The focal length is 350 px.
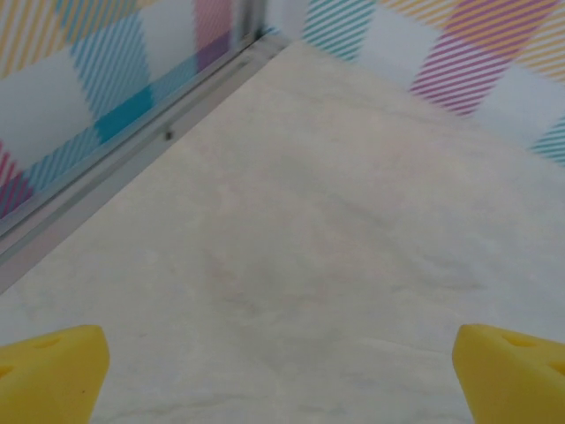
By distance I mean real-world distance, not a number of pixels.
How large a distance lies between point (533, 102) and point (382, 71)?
0.187 metres

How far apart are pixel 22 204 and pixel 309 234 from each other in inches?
10.88

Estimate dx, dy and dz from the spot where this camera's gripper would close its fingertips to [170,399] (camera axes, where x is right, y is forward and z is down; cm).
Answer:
(-7.2, 13.6, 8.9)

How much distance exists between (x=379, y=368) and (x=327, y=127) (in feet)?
0.848

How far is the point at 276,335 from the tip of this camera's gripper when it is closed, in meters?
0.180

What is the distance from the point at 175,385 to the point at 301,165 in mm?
230

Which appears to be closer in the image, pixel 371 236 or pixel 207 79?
pixel 371 236

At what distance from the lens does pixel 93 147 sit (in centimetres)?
38.0

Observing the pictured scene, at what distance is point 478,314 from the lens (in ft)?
0.981

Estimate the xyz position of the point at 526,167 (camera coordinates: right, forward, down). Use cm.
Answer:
(30.3, 41.8, -5.6)

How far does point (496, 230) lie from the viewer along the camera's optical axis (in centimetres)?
35.4

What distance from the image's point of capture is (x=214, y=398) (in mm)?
233

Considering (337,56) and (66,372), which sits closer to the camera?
(66,372)

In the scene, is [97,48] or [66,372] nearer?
[66,372]

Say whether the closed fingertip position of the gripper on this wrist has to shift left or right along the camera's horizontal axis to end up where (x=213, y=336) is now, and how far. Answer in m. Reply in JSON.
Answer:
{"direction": "left", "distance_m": 0.048}

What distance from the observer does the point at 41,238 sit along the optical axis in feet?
0.948

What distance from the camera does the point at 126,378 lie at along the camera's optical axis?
231 mm

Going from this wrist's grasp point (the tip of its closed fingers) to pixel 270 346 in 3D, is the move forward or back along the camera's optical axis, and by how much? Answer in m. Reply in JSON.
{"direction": "forward", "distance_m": 0.165}

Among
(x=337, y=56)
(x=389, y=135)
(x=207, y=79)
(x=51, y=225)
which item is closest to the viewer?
(x=51, y=225)

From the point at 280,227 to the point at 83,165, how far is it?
218 millimetres

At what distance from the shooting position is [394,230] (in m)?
0.334

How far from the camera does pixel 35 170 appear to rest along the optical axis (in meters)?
0.330

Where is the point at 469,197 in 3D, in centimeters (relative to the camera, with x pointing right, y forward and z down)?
(20.9, 37.5, -1.7)

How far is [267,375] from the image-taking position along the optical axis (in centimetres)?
24.6

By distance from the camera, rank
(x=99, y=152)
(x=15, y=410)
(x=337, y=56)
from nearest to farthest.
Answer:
1. (x=15, y=410)
2. (x=99, y=152)
3. (x=337, y=56)

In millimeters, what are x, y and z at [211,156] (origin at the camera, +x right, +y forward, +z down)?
(-67, 349, -57)

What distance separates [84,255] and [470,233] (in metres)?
0.355
